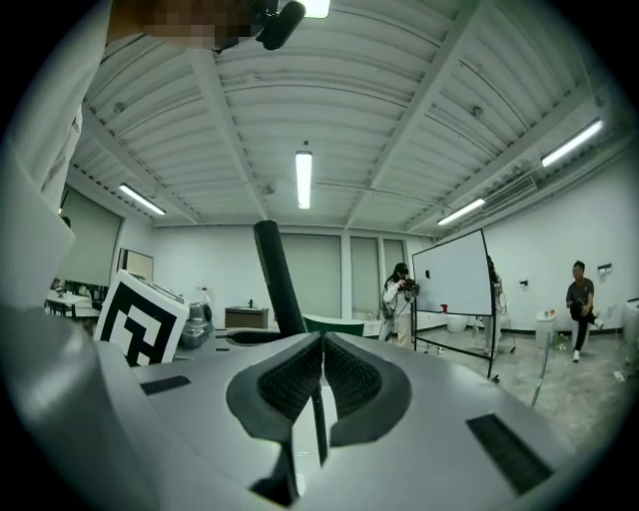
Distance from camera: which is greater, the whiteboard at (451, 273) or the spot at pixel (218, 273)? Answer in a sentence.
Of the whiteboard at (451, 273) and the spot at pixel (218, 273), the one farther from the camera is the spot at pixel (218, 273).
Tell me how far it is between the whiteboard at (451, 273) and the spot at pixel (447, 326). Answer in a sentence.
A string stretched from the whiteboard at (451, 273) to the spot at pixel (447, 326) would measure 395 centimeters.
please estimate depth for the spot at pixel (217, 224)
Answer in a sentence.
The depth of the spot at pixel (217, 224) is 528 centimeters.
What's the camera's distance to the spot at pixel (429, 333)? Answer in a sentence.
In camera coordinates, the spot at pixel (429, 333) has a depth of 447 centimeters.
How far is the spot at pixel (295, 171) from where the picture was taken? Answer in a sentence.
In this image, the depth of the spot at pixel (295, 171) is roughly 342 centimeters.
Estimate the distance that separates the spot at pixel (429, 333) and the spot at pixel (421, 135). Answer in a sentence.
The real-world distance between the spot at pixel (429, 333) and the spot at pixel (421, 135) is approximately 614 centimeters.
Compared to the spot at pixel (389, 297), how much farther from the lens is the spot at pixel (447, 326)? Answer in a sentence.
The spot at pixel (447, 326) is farther from the camera than the spot at pixel (389, 297) by 161 centimeters.
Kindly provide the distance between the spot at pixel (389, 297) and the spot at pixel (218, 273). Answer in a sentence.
Measured in 3D, the distance from the spot at pixel (389, 297) to the spot at pixel (218, 273) is 560 centimeters.
